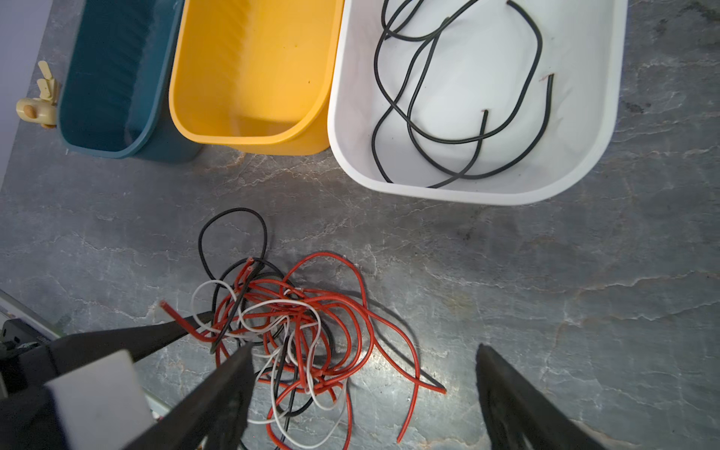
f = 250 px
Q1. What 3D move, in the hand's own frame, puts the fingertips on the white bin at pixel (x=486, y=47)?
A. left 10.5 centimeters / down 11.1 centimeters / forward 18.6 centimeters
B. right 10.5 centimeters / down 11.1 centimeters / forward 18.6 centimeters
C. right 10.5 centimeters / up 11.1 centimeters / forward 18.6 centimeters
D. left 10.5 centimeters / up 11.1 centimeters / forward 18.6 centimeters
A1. C

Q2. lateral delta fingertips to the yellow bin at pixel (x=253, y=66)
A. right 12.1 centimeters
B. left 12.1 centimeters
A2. B

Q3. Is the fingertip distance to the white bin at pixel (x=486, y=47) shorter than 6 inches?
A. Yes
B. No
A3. B

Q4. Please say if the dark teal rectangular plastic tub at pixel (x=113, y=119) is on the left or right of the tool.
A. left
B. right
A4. A

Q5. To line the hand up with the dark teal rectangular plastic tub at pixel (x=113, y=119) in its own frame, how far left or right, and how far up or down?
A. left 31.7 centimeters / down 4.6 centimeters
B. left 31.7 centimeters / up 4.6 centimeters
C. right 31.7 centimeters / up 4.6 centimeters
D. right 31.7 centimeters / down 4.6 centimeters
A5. B

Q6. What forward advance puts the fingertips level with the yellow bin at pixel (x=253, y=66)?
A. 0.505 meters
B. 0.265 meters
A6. B

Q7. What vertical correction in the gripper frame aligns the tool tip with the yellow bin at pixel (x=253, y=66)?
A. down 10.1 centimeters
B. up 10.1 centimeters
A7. B

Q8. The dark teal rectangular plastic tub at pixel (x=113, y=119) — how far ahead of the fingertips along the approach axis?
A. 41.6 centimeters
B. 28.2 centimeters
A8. B

